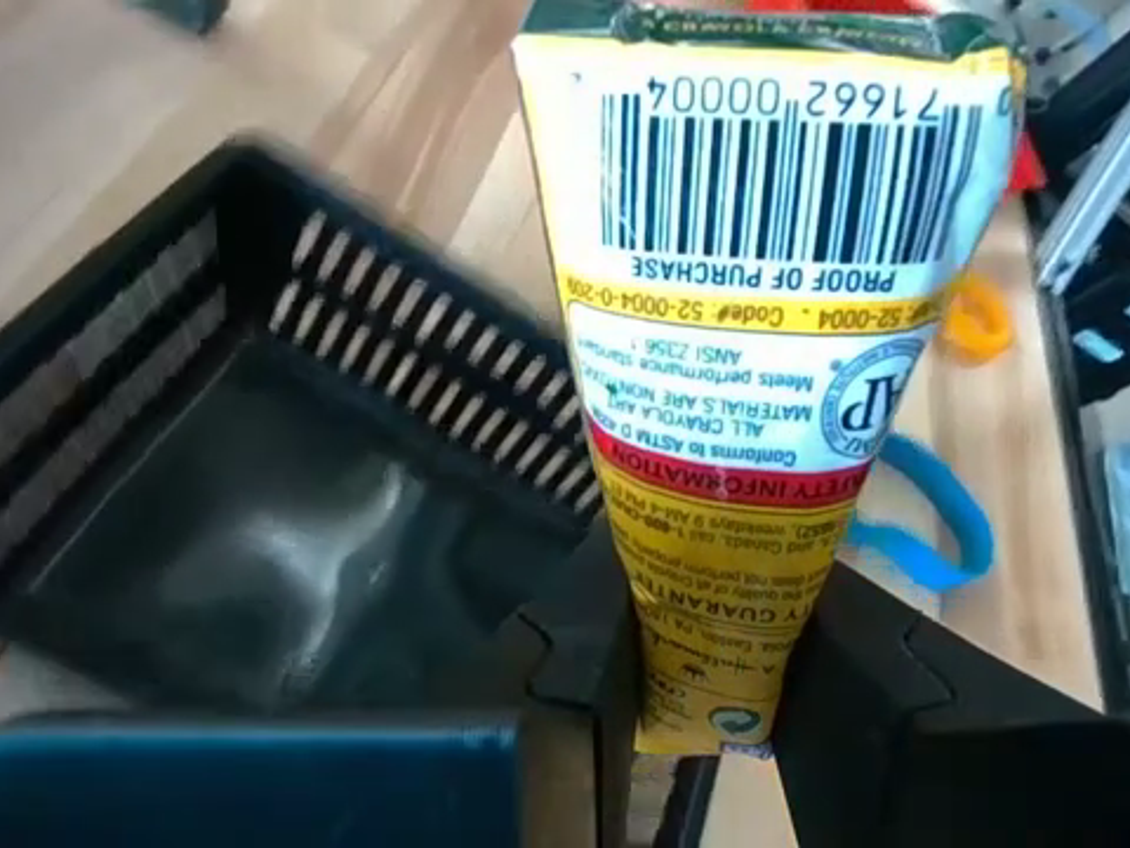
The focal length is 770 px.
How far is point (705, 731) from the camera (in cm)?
8.8
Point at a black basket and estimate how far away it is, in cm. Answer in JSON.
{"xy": [238, 484], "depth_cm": 18.6}
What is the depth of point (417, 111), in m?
0.273
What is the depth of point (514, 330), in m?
0.184
